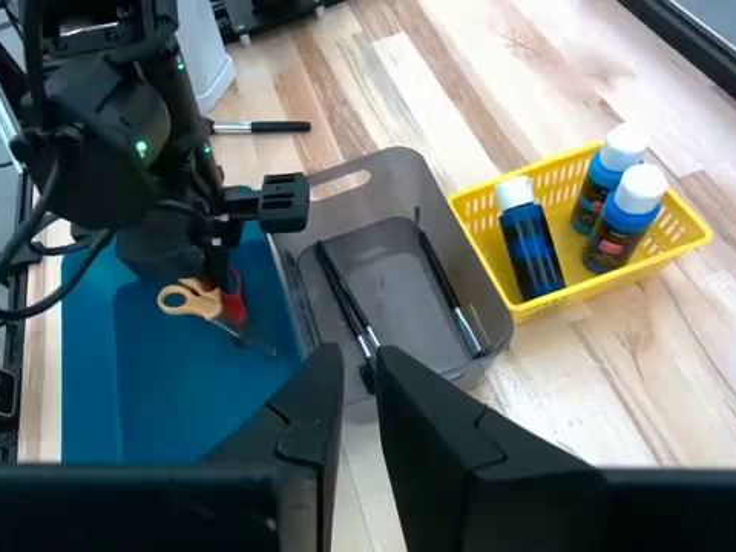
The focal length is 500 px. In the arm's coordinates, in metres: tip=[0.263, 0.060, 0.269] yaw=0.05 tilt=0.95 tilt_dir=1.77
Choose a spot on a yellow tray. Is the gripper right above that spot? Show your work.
Yellow tray: at (678, 232)
Where the gripper would land: (415, 523)
Error right in the picture ≈ 0.214 m
Error up in the picture ≈ 0.184 m
Picture right, in the arm's axes = (cos(yaw), sin(yaw)) = (cos(0.05), sin(0.05)) = (0.999, 0.050)
Picture up, in the arm's axes = (-sin(yaw), cos(yaw)) = (-0.050, 0.999)
Move = error right · picture right + error up · picture up = 0.214 · (0.999, 0.050) + 0.184 · (-0.050, 0.999) = (0.205, 0.195) m
Goal = tip + move = (0.263, 0.060) + (0.205, 0.195) = (0.468, 0.255) m
Distance to move = √(0.205² + 0.195²) = 0.283 m
Lined up (within 0.02 m)? 0.283 ≥ 0.02, so no
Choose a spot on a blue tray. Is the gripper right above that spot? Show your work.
Blue tray: at (164, 385)
Where the gripper would land: (415, 523)
Error right in the picture ≈ -0.204 m
Error up in the picture ≈ 0.113 m
Picture right, in the arm's axes = (cos(yaw), sin(yaw)) = (cos(0.05), sin(0.05)) = (0.999, 0.050)
Picture up, in the arm's axes = (-sin(yaw), cos(yaw)) = (-0.050, 0.999)
Move = error right · picture right + error up · picture up = -0.204 · (0.999, 0.050) + 0.113 · (-0.050, 0.999) = (-0.209, 0.103) m
Goal = tip + move = (0.263, 0.060) + (-0.209, 0.103) = (0.054, 0.163) m
Distance to move = √((-0.209)² + 0.103²) = 0.233 m
Lined up (within 0.02 m)? 0.233 ≥ 0.02, so no
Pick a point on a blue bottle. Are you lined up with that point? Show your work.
Blue bottle: at (525, 230)
Where the gripper would land: (415, 523)
Error right in the picture ≈ 0.106 m
Error up in the picture ≈ 0.192 m
Picture right, in the arm's axes = (cos(yaw), sin(yaw)) = (cos(0.05), sin(0.05)) = (0.999, 0.050)
Picture up, in the arm's axes = (-sin(yaw), cos(yaw)) = (-0.050, 0.999)
Move = error right · picture right + error up · picture up = 0.106 · (0.999, 0.050) + 0.192 · (-0.050, 0.999) = (0.096, 0.197) m
Goal = tip + move = (0.263, 0.060) + (0.096, 0.197) = (0.359, 0.257) m
Distance to move = √(0.096² + 0.197²) = 0.219 m
Lined up (within 0.02 m)? 0.219 ≥ 0.02, so no
